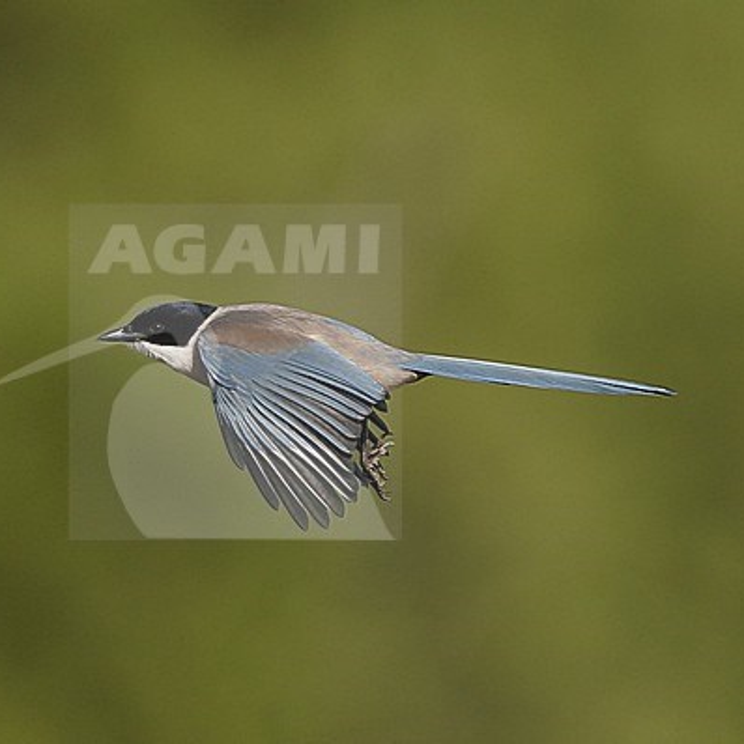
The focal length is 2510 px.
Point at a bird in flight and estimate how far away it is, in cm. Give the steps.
Position in the image: (313, 391)
Edges: (105, 341), (672, 391)
Apparent size = √((672 - 105)² + (391 - 341)²) = 569 px
True size ≈ 33.0 cm
Distance from the camera = focal length × true size / apparent size = 2510 × 33.0 / 569 = 145.6 cm
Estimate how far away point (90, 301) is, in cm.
213.8
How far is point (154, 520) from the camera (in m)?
2.116
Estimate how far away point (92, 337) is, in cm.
209.7
